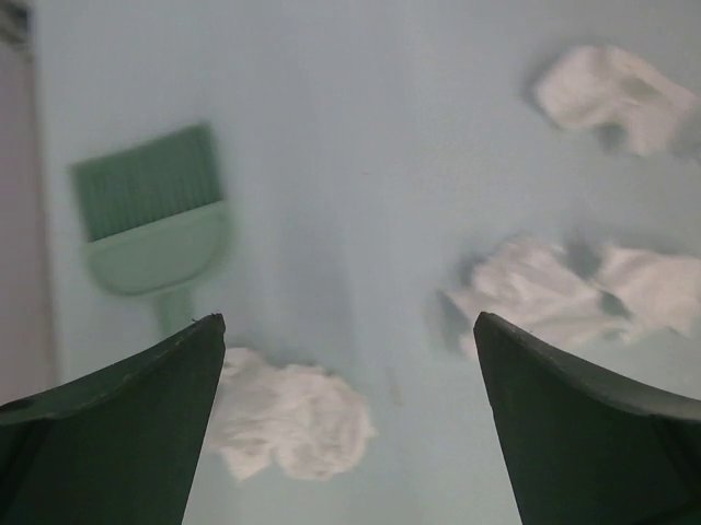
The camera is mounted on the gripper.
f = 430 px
[request] camera-to-surface at [397, 325] minus camera-to-surface at [118, 496]?
a. 20.1 centimetres
b. 31.2 centimetres
[reply] a. 20.1 centimetres
[request] Need depth of the surface at [513, 214] from the camera.
a. 59.0 centimetres
b. 13.3 centimetres
c. 28.0 centimetres
d. 6.3 centimetres
[reply] c. 28.0 centimetres
[request] the depth at the surface at [309, 200]?
a. 30.1 centimetres
b. 14.0 centimetres
c. 64.8 centimetres
[reply] a. 30.1 centimetres
[request] From the camera, how far is the surface at [432, 158]?
a. 29.2 centimetres
b. 41.0 centimetres
[reply] a. 29.2 centimetres
[request] How far back from the lens is the surface at [611, 305]?
a. 25.9 centimetres
b. 12.7 centimetres
c. 108.1 centimetres
d. 52.9 centimetres
[reply] a. 25.9 centimetres
[request] Depth estimate for the surface at [549, 266], please.
a. 12.8 centimetres
b. 26.4 centimetres
c. 54.6 centimetres
[reply] b. 26.4 centimetres
